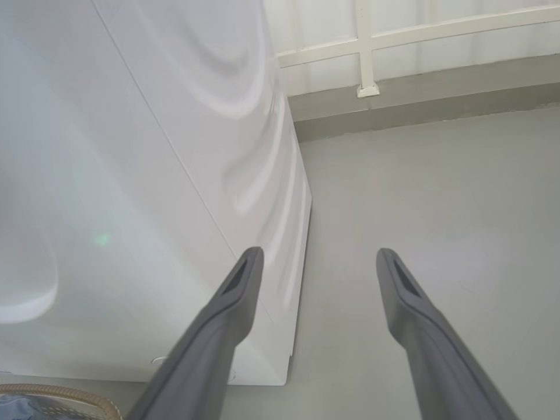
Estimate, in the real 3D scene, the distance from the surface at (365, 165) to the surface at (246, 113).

I'd say 51.5 cm.

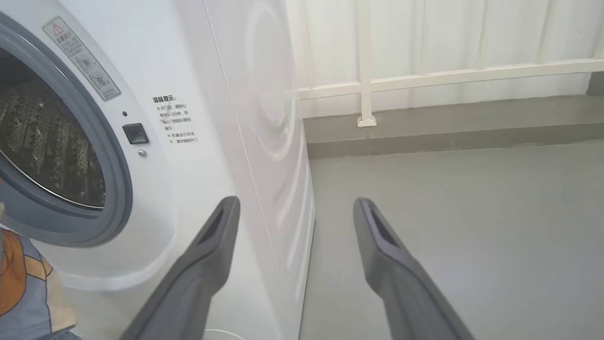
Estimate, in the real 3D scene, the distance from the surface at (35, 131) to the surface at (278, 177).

I'd say 54.3 cm.

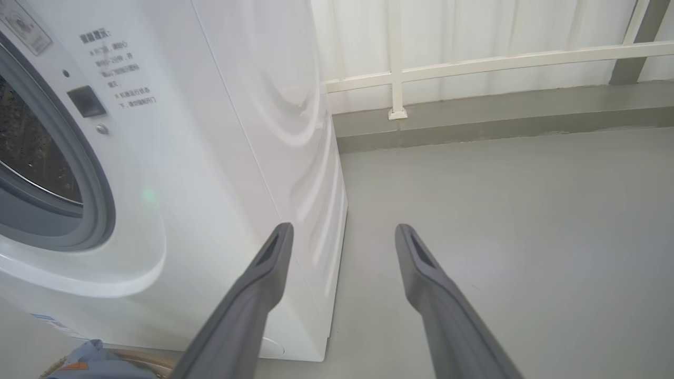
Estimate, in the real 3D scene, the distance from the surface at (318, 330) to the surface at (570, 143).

I'd say 94.0 cm.

